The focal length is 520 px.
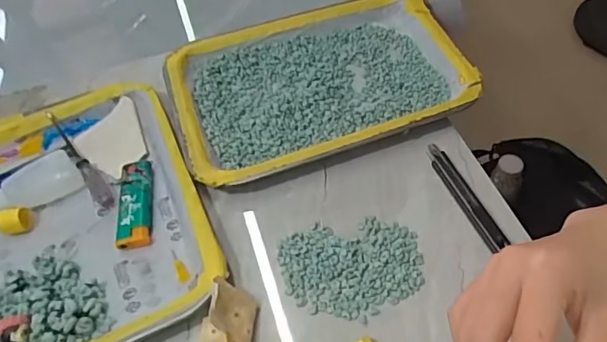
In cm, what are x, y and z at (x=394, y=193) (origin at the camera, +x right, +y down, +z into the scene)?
(7.7, 1.9, 42.7)

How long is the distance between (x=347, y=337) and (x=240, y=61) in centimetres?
31.8

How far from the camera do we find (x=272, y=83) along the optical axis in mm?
541

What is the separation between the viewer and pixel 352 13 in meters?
0.583

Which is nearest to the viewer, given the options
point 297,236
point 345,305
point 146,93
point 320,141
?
point 345,305

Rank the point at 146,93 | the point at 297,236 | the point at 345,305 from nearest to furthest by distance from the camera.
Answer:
the point at 345,305
the point at 297,236
the point at 146,93

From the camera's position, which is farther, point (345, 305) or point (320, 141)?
point (320, 141)

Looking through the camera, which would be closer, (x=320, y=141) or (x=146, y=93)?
(x=320, y=141)

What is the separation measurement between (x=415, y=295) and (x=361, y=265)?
0.047 metres

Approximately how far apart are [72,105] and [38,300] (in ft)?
0.713

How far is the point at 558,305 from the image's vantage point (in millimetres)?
207

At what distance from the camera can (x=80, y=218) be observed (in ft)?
1.547

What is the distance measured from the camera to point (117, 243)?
1.421 feet

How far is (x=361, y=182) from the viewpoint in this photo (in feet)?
1.451

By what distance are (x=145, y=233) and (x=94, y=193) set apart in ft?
0.243

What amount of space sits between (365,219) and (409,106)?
0.129 metres

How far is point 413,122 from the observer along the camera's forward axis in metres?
0.447

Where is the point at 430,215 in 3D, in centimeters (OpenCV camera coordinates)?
(10.1, 3.5, 40.3)

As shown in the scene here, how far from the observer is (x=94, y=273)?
1.409 ft

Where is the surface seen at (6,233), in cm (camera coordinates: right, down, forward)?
(-22.7, 5.0, 46.9)

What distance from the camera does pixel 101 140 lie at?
1.712ft

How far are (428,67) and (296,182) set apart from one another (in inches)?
7.18

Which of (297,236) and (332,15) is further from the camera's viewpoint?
(332,15)
